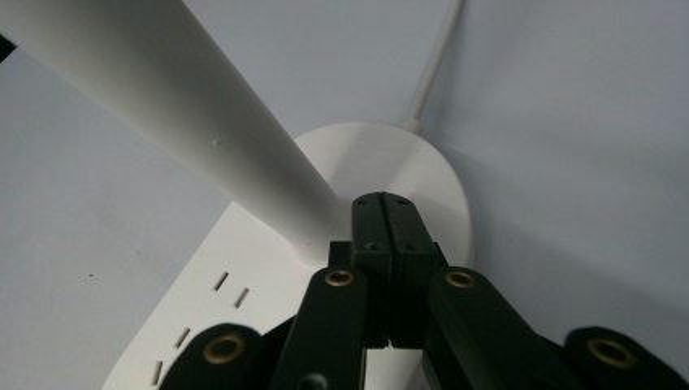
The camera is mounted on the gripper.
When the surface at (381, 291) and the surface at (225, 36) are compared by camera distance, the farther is the surface at (225, 36).
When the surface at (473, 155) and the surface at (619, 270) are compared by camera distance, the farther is the surface at (473, 155).
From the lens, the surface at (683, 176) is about 12.2 cm away.
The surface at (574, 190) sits 13.2 cm from the camera.
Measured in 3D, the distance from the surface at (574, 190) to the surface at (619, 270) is 3.2 cm.
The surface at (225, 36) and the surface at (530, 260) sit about 25.9 cm from each other.
